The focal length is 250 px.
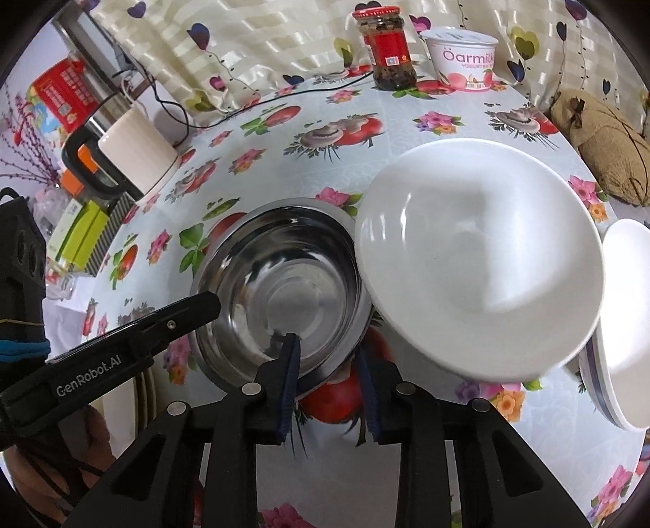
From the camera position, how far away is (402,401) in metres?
0.071

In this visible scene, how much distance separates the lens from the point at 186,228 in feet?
0.908

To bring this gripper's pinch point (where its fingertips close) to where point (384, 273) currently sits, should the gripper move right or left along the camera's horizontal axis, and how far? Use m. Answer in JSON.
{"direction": "right", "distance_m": 0.020}

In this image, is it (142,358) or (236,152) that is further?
(236,152)

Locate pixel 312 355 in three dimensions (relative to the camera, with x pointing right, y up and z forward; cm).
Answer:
(-0.7, -4.7, 14.5)

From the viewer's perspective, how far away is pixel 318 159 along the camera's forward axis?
24.3cm

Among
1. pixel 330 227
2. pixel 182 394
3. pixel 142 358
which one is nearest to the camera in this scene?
pixel 142 358

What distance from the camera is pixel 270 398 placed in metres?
0.076

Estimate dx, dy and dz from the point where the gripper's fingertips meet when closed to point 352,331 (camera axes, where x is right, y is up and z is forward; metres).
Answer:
(0.012, 0.011, -0.017)

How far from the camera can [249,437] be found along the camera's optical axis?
6.1 cm

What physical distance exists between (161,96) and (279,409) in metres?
0.621

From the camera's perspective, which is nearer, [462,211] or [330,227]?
[462,211]

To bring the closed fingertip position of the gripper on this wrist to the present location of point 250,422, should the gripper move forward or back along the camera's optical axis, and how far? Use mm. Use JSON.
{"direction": "back", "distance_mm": 64}

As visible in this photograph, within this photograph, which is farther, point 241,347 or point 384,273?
point 241,347

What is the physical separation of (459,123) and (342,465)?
12.59 inches

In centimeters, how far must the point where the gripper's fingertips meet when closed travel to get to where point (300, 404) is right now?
4.7

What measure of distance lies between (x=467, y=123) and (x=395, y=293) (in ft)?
0.805

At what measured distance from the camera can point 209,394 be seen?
0.536ft

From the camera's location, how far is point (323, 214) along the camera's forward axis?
147mm

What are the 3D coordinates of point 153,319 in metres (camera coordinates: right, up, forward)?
(-0.086, -0.022, 0.104)

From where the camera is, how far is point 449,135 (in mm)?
200

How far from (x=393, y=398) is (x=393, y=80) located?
0.373 meters

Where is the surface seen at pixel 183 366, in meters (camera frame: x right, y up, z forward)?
(-0.124, -0.079, 0.185)

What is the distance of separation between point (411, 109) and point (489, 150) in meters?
0.207

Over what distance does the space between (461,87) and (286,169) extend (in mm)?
272

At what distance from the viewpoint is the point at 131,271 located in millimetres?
297

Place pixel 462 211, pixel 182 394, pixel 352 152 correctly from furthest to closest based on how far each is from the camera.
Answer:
1. pixel 352 152
2. pixel 182 394
3. pixel 462 211
